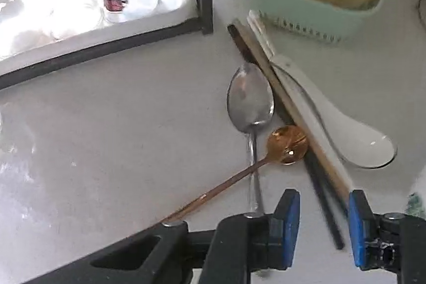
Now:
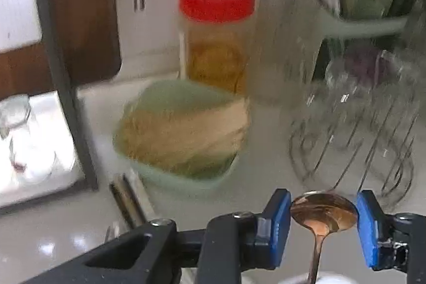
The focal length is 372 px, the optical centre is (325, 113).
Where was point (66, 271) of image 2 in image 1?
on the gripper
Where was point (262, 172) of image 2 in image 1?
[393, 29]
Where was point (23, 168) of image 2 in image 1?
[121, 6]
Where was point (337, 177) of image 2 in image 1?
out of view
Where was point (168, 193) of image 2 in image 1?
[295, 38]
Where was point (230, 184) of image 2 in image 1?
[362, 36]
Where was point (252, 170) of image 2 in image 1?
[383, 26]
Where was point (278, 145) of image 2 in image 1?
[405, 9]
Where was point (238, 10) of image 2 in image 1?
out of view
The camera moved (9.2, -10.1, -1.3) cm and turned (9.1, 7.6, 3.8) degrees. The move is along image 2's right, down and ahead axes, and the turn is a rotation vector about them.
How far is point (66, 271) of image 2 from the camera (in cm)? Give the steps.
In image 1: it moves with the camera, so can't triangulate
Depth ~ 6.3 cm
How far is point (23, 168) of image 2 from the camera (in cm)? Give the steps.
In image 1: (121, 6)
Lens distortion: too large to triangulate
Depth ~ 30.4 cm
